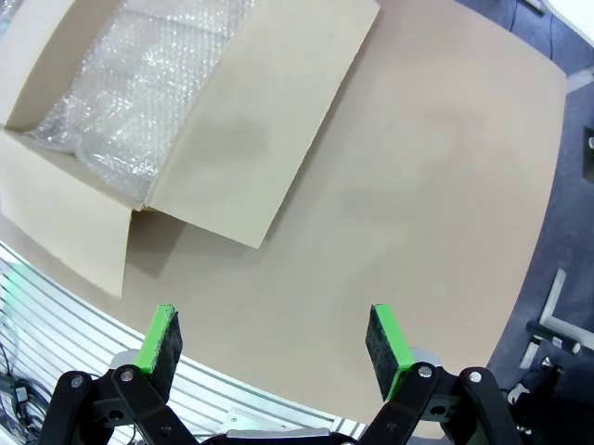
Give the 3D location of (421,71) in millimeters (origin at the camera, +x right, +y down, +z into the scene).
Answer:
(156, -198, 373)

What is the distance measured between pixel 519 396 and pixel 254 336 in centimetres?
141.9

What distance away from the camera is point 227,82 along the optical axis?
29.4 cm

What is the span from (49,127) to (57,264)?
0.633ft

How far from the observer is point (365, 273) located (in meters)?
0.379

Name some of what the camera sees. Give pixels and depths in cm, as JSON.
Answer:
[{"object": "smooth brown table", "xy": [418, 185], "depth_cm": 37.6}]

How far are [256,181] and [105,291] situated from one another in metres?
0.254

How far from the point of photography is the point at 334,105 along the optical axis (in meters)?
0.376

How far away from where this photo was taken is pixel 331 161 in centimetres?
37.7

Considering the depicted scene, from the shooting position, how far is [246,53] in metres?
0.294

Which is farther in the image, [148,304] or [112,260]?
[148,304]

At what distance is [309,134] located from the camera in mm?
347

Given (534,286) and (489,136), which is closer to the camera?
(489,136)

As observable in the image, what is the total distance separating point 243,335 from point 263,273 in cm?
8.0

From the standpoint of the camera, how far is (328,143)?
0.377 metres

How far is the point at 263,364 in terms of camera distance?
0.385m

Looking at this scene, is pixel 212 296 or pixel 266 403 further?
pixel 266 403

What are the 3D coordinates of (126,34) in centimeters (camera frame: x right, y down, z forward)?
(-24.0, -27.4, 37.5)
